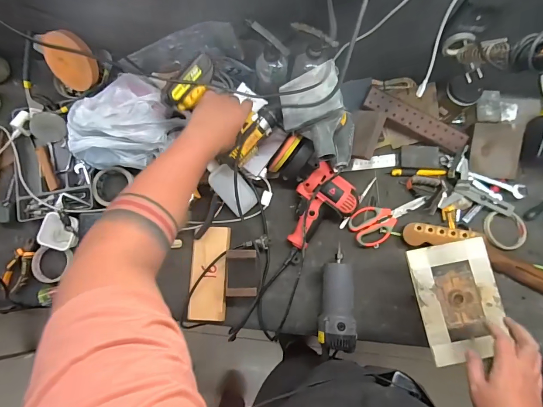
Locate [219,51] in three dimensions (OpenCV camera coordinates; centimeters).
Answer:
(-10.7, -31.1, 65.1)

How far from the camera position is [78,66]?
2.254 ft

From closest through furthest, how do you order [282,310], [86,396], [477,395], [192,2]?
[86,396] < [477,395] < [192,2] < [282,310]

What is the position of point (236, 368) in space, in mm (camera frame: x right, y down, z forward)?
(-147, 699, 1368)

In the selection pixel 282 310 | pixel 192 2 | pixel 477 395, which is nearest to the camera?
pixel 477 395

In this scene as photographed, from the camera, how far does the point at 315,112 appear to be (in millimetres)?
587

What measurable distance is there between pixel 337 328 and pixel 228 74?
570 mm

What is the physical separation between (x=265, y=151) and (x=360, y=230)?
288mm

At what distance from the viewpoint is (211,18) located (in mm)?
624

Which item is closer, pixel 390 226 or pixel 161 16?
pixel 161 16

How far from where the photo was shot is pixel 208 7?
0.610 meters

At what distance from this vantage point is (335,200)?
681 millimetres

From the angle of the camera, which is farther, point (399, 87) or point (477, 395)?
point (399, 87)

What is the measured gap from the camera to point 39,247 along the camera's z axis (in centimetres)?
72.4

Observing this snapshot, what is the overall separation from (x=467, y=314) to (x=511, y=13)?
0.511 metres

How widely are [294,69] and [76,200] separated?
0.566 meters

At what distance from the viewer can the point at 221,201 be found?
718 mm

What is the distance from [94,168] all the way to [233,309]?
0.442 metres

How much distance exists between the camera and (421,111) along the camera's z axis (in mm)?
725

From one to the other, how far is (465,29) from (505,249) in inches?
18.20

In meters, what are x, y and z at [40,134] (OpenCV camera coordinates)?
(-0.542, -0.162, 0.737)

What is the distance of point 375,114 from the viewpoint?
0.663 meters

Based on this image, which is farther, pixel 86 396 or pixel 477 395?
pixel 477 395
